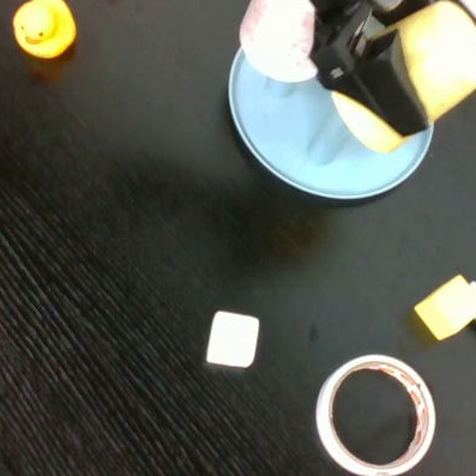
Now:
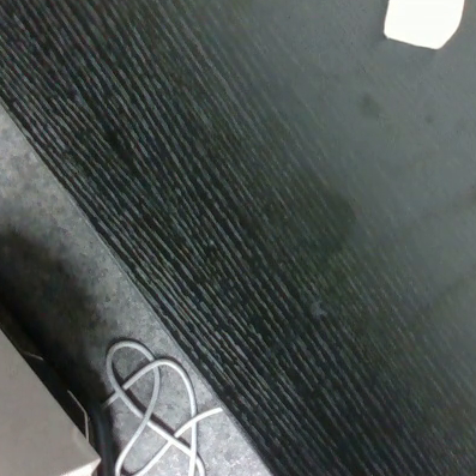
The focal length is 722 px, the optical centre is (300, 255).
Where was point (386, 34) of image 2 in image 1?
[208, 360]
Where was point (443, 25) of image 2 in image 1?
[245, 357]
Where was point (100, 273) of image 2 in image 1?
hidden
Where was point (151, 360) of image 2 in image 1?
out of view
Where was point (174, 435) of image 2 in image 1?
out of view
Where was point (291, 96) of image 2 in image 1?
[140, 414]
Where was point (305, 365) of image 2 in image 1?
out of view
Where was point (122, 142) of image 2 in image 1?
[16, 463]
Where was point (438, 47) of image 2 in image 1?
[246, 366]
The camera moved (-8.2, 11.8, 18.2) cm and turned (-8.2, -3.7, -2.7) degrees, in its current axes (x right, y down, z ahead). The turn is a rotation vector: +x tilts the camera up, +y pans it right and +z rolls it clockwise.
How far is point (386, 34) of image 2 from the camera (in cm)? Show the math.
Match in image 1: (208, 360)
Lens distortion: small
With the camera's turn undone = (208, 360) rotated by (8.2, 3.7, 2.7) degrees = (253, 252)
Shift in y = 252 − 34 = 218 px
Pixels from centre = 252 − 255 = -3 px
Depth = (focal length × move down − pixels from centre × move ahead) ÷ shift = (722 × 11.8 − (-3) × 18.2) ÷ 218 = (8519.6 − (-54.6)) ÷ 218 = 8574.2 ÷ 218 = 39.3 cm
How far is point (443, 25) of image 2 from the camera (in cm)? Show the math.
Match in image 1: (245, 357)
Lens distortion: small
With the camera's turn undone = (245, 357) rotated by (8.2, 3.7, 2.7) degrees = (290, 251)
Shift in y = 251 − 25 = 226 px
Pixels from centre = 251 − 255 = -4 px
Depth = (focal length × move down − pixels from centre × move ahead) ÷ shift = (722 × 11.8 − (-4) × 18.2) ÷ 226 = (8519.6 − (-72.8)) ÷ 226 = 8592.4 ÷ 226 = 38.0 cm
